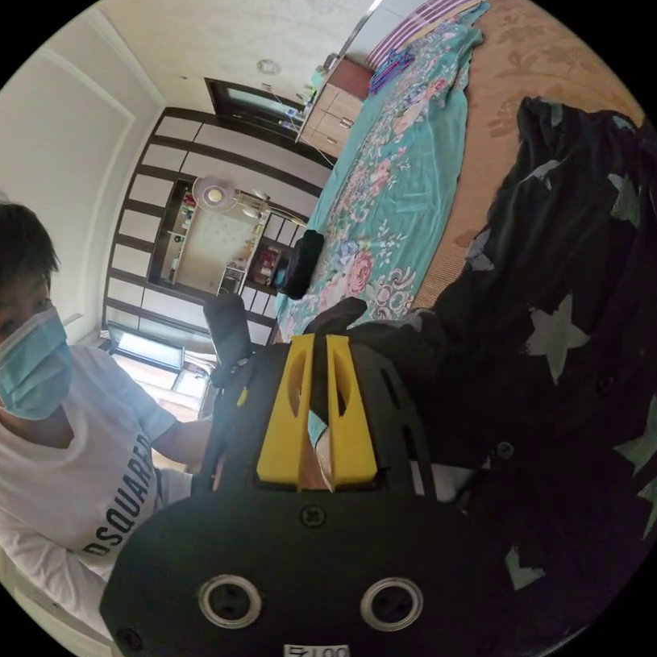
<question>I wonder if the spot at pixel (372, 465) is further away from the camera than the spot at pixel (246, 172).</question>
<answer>No.</answer>
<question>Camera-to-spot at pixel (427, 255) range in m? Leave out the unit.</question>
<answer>0.34</answer>
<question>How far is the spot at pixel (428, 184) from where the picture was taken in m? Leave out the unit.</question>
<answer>0.38</answer>
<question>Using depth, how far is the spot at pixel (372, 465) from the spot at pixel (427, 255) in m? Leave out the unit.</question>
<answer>0.36</answer>
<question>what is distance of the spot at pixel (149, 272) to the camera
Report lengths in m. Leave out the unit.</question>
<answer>2.70</answer>
